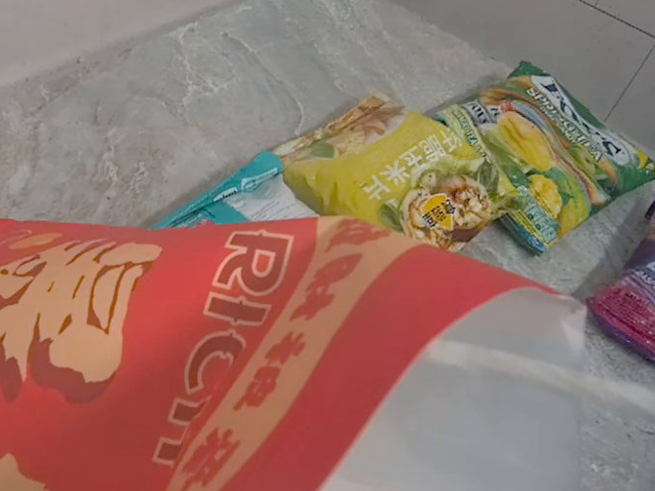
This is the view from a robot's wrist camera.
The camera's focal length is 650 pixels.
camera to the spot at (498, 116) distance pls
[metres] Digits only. 0.578
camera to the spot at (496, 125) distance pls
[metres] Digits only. 0.570
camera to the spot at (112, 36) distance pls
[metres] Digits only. 0.581
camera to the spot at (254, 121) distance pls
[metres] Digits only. 0.526
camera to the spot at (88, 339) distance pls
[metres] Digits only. 0.139
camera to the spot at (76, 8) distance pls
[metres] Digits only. 0.533
